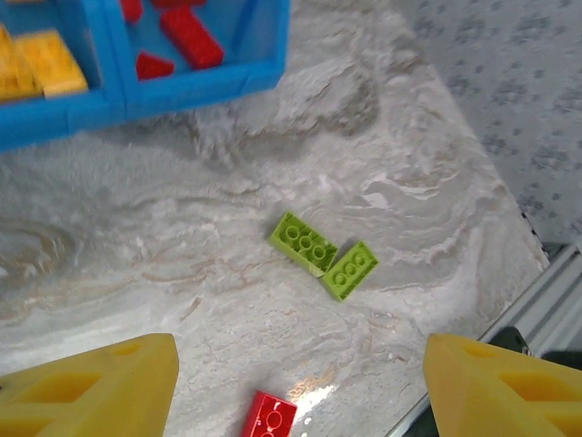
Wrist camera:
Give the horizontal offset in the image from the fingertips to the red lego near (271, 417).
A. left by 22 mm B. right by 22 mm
A.

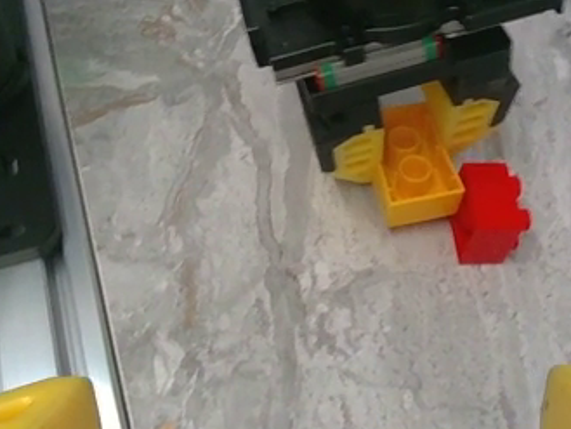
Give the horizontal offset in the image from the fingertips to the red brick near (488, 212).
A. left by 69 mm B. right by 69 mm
B.

